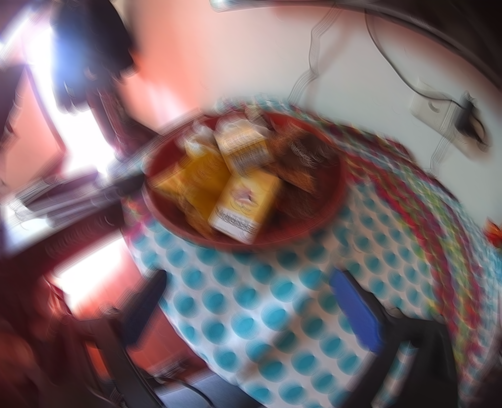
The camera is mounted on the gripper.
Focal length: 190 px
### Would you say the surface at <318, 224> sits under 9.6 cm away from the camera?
No.

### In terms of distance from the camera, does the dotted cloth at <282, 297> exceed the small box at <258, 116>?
No.

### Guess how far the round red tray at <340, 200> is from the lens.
22.3 cm.

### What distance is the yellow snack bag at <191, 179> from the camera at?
21.8 cm.

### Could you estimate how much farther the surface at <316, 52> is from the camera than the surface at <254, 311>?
13.4 cm.

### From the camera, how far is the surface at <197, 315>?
18.5 cm.

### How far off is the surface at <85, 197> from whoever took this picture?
7.8 cm.

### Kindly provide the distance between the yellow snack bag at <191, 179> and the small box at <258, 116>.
19.2 cm.

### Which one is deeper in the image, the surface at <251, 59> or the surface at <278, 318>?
The surface at <251, 59>.

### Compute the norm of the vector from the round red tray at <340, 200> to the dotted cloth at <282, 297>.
13.5 cm.

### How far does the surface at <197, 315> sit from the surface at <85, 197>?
16.4 cm.

